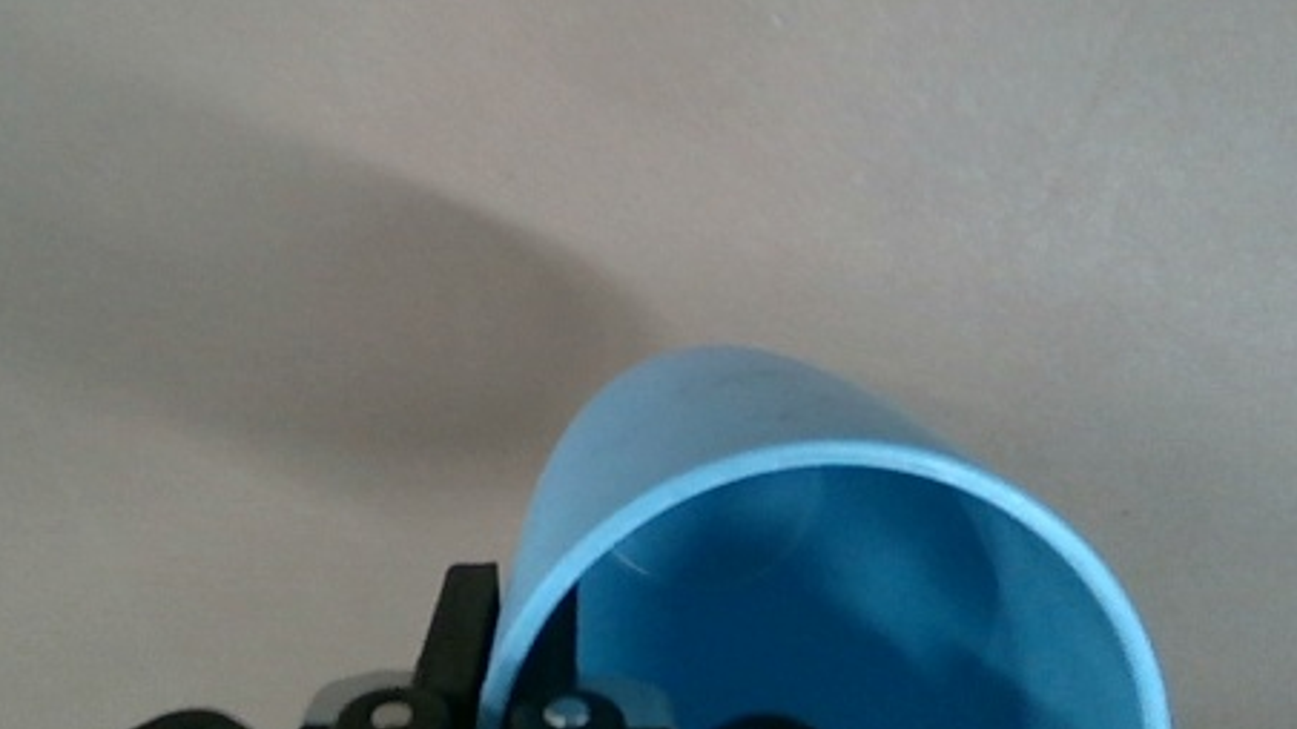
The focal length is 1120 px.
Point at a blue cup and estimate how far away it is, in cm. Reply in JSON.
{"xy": [776, 546], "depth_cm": 23.6}
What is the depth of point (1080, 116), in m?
0.268
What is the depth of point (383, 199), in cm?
26.7
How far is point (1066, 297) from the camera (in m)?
0.276
